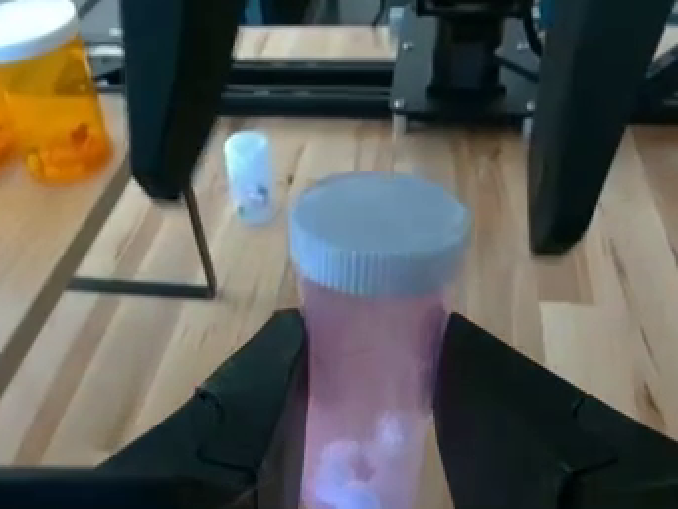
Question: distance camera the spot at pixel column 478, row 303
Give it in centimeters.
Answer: The depth is 40.3 cm.

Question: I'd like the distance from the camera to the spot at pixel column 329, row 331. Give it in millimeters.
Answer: Roughly 95 mm from the viewpoint.

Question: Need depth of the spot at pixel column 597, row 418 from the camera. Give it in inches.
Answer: It's about 2.8 in away.

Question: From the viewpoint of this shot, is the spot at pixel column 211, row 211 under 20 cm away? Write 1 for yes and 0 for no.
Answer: 0

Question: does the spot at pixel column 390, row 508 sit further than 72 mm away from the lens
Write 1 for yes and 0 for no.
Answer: 1

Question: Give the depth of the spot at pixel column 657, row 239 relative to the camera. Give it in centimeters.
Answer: About 43.3 cm.

